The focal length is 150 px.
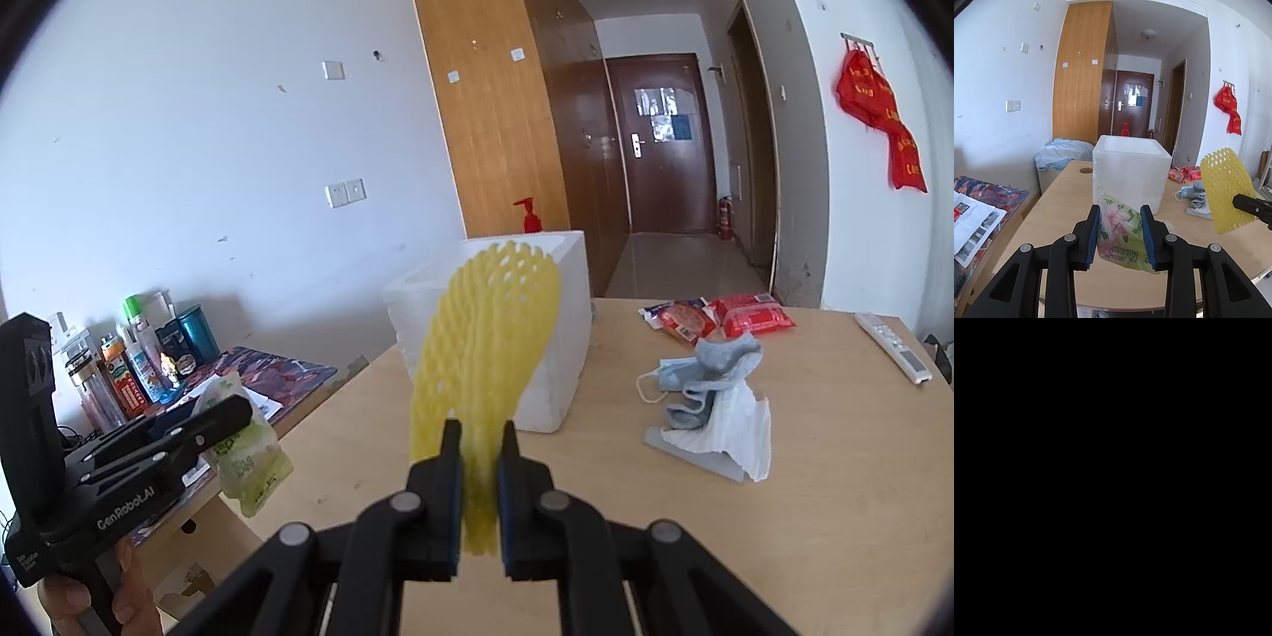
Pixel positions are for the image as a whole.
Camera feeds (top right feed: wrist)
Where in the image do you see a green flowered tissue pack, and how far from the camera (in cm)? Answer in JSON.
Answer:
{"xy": [1123, 235], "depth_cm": 10.2}

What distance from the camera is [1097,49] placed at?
141.4 cm

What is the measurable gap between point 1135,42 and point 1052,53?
2.19m

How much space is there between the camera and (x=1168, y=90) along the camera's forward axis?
2936 mm

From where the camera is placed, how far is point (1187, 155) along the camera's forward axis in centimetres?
198.5

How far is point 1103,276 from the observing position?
0.652 feet

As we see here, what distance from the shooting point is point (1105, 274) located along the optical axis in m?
0.20

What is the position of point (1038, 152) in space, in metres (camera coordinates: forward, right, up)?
(1.465, -0.795, 0.082)

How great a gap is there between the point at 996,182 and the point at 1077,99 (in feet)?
4.08

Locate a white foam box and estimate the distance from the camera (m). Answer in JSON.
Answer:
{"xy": [1131, 169], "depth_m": 0.319}

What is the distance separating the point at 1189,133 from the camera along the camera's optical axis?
76.65 inches

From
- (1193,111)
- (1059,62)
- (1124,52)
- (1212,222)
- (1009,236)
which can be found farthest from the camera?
(1124,52)

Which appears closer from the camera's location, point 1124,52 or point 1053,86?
point 1053,86

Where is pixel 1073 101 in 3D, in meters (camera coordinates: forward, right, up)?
(1.647, -0.467, 0.676)

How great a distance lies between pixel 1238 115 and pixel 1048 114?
233.9 centimetres

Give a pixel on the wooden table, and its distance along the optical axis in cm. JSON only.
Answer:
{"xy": [1079, 195], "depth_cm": 43.0}

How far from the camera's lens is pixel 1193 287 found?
37 millimetres

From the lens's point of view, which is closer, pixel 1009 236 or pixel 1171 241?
pixel 1171 241

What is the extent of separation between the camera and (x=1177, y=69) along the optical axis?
2427mm

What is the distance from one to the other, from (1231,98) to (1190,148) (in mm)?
941
